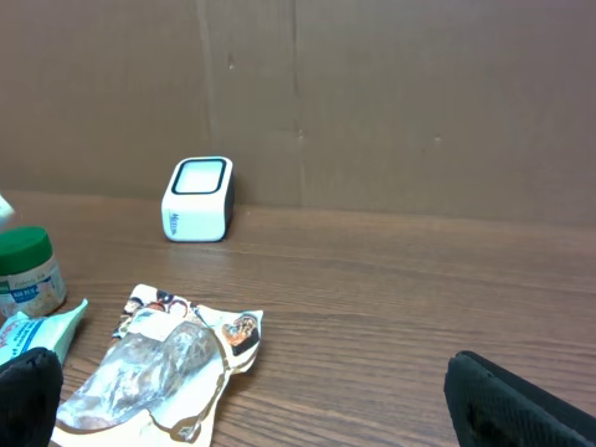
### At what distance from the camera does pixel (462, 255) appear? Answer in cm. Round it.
51

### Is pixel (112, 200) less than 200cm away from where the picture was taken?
Yep

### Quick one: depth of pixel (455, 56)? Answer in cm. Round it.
53

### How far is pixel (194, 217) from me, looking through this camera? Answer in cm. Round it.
54

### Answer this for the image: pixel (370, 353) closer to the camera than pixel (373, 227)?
Yep

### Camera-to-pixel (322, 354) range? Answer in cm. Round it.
36

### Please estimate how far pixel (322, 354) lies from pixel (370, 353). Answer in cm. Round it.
4

